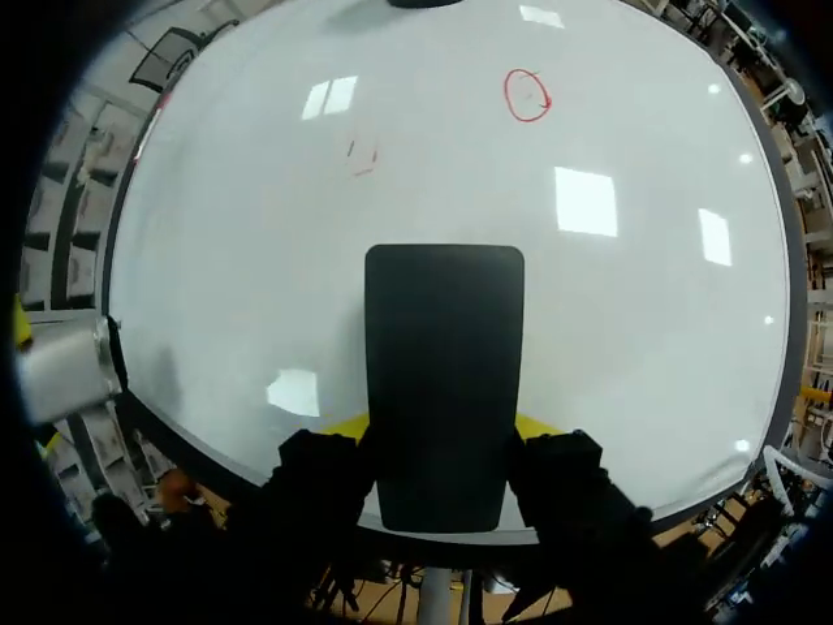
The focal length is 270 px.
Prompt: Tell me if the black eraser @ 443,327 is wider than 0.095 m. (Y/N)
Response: N

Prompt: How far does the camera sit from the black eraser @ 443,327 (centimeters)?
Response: Its depth is about 8.0 cm.

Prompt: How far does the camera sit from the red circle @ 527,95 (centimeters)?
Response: The camera is 12.6 cm from the red circle @ 527,95.

